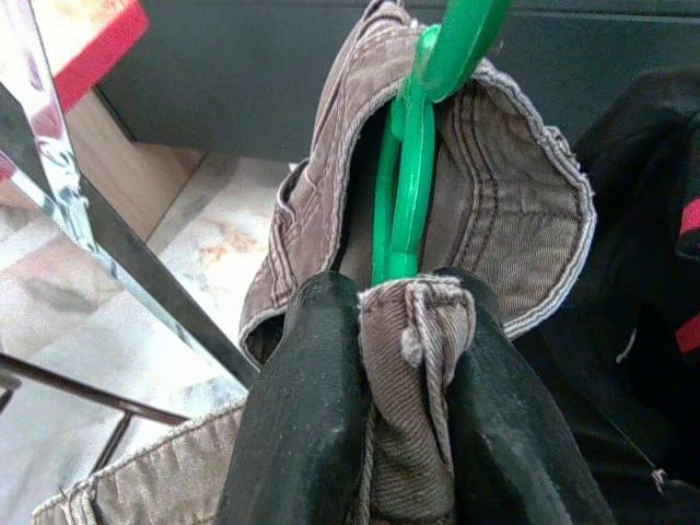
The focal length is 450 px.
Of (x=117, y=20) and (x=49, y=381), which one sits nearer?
(x=117, y=20)

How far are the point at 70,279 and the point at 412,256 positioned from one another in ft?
3.765

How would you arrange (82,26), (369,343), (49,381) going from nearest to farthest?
(369,343)
(82,26)
(49,381)

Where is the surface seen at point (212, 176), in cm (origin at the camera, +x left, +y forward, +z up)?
(36.6, 114.4, 22.2)

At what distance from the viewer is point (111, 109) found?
87.2 centimetres

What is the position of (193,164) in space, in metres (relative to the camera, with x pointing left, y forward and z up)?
(0.409, 1.122, 0.249)

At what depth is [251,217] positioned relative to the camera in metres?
1.052

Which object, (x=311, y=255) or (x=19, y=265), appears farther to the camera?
(x=19, y=265)

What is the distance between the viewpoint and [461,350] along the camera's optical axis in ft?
0.201

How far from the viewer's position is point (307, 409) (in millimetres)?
55

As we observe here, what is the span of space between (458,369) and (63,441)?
0.992 meters

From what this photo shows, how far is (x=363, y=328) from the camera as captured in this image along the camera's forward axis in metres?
0.064

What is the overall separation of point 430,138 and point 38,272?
1.224m

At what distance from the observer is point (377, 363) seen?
0.061 metres

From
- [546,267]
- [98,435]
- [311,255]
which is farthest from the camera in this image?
[98,435]

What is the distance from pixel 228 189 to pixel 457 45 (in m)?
1.104

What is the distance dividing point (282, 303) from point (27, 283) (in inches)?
46.09

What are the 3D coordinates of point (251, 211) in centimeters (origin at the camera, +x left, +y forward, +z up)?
(24.8, 106.3, 12.2)

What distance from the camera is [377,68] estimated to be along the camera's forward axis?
108 millimetres

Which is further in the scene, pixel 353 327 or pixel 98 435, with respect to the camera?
pixel 98 435

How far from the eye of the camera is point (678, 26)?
1.488 ft

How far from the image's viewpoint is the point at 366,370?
0.062 metres

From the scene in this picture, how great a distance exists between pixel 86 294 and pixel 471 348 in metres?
1.122
